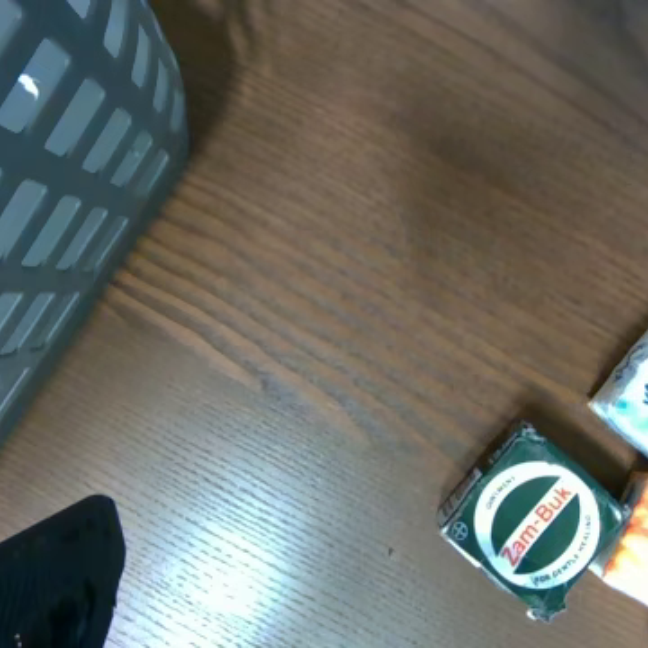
Compute the lateral displacement of the green Zam-Buk tin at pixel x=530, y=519 from the center of the fingertips.
Answer: 5.8 cm right
Would the green Zam-Buk tin remain out ahead of the end effector after it moves 30 cm forward?
Answer: no
